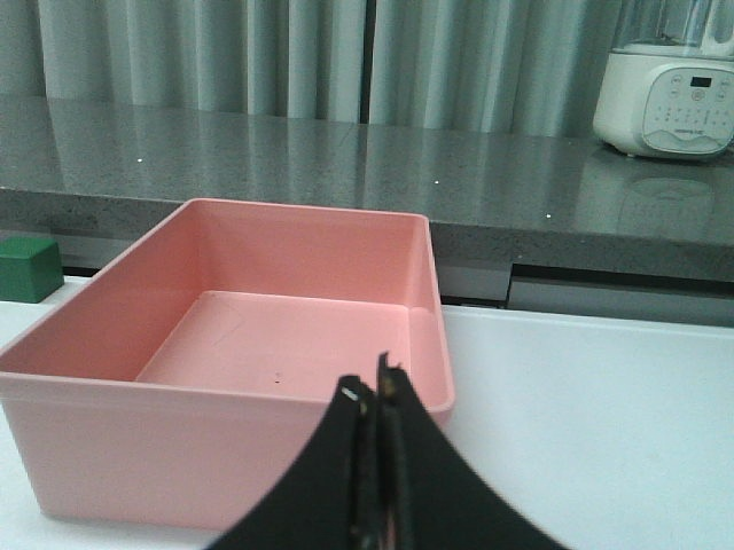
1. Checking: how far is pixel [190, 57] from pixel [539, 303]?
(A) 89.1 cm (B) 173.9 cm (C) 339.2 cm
(A)
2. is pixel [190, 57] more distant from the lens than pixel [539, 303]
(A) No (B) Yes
(B)
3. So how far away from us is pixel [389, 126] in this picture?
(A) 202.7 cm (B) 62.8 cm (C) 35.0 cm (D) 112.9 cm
(D)
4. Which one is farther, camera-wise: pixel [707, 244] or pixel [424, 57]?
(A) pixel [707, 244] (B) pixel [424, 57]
(B)
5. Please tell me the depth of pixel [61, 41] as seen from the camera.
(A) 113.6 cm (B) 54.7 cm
(A)
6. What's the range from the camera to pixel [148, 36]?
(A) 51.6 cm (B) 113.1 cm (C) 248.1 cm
(B)
